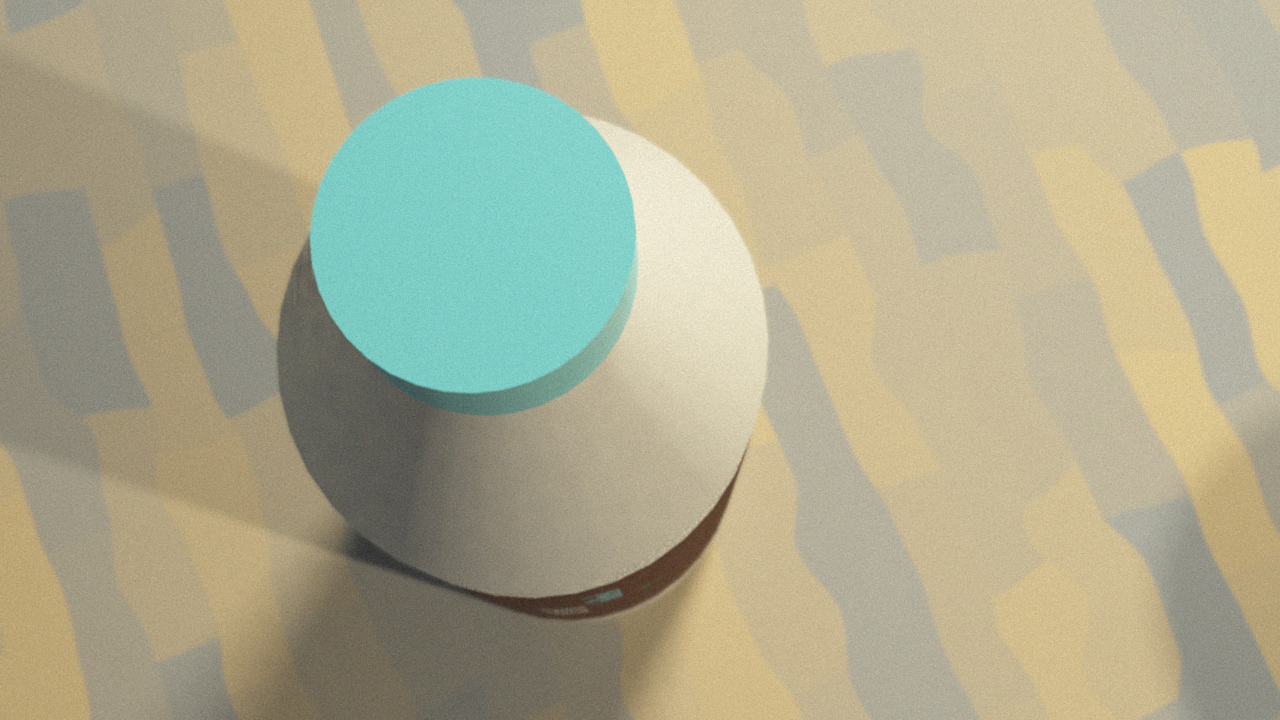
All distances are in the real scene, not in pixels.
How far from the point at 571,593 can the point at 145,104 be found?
170mm

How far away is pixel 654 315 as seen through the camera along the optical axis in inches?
6.82

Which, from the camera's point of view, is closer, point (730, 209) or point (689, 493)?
point (689, 493)

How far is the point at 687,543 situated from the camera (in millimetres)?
224

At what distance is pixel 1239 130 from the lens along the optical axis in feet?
1.061

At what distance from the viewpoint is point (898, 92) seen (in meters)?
0.326

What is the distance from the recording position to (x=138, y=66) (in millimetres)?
330

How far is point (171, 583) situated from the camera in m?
0.310

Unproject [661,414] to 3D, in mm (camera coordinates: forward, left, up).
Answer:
(179, -2, -6)

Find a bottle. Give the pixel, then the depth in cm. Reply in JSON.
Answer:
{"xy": [507, 333], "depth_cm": 14.8}

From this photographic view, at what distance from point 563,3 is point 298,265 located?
0.148 m

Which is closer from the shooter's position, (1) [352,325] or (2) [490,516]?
(1) [352,325]

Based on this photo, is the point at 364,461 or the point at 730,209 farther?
the point at 730,209

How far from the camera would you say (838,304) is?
318mm

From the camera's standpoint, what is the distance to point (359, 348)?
5.83 inches

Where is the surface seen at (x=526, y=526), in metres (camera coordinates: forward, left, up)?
(0.183, 0.013, -0.019)

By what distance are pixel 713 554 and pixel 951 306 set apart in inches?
2.64

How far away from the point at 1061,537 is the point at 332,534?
138 millimetres
